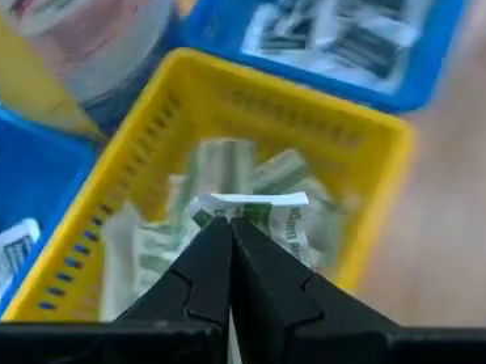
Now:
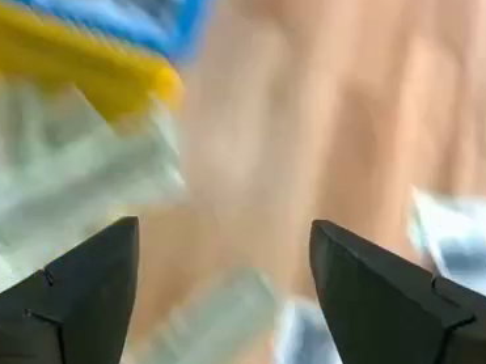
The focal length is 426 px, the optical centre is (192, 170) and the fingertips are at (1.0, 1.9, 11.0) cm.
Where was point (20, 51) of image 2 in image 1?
[242, 112]
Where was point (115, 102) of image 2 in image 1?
[340, 166]
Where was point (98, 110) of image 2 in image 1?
[318, 177]
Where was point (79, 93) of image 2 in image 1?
[298, 160]
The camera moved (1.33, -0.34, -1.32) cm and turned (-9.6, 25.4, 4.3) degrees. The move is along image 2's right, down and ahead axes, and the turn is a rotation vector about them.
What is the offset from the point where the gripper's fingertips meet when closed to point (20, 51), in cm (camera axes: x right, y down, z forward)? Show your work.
In image 1: (242, 112)
Lens distortion: small
Without the rotation = (242, 112) rotated by (9.6, -25.4, -4.3) degrees = (38, 34)
Parallax in x = 38 - 20 = 18 px
Pixels from centre = 38 - 192 = -154 px
Depth = (focal length * move right - pixels from centre * move ahead) / parallax = (426 * 1.33 - (-154) * (-1.32)) / 18 = (566.58 - 203.28) / 18 = 363.3 / 18 = 20.2 cm
Right of the camera ≈ -8.3 cm
Down from the camera ≈ -5.7 cm
From the fingertips = (right, down, depth) - fingertips = (-8.3, -5.7, 20.2) - (1.0, 1.9, 11.0) = (-9.3, -7.6, 9.2) cm
Between the fingers? no
